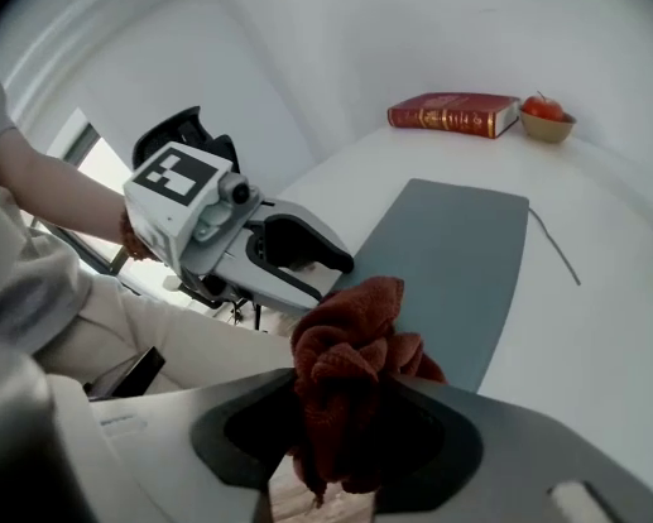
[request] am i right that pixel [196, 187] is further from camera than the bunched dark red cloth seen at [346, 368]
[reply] Yes.
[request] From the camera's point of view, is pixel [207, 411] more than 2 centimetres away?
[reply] Yes.
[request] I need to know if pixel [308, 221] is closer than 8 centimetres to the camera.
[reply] No.
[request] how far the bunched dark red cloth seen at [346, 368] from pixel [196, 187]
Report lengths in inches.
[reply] 6.4
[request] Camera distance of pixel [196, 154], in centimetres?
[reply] 14.6
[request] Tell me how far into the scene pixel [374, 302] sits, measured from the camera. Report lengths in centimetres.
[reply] 10.0
